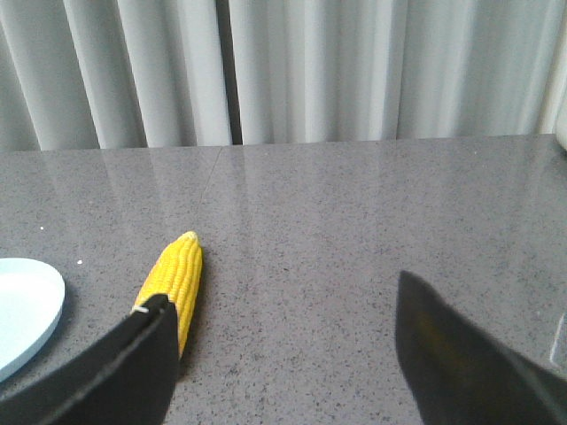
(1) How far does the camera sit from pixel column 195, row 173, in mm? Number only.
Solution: 681
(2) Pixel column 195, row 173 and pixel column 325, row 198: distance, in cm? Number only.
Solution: 21.7
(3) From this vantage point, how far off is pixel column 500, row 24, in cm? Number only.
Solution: 69.0
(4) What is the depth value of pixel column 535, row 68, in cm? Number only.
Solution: 71.2
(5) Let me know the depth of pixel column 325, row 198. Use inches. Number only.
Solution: 23.4
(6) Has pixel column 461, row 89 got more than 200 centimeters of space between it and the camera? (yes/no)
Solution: no
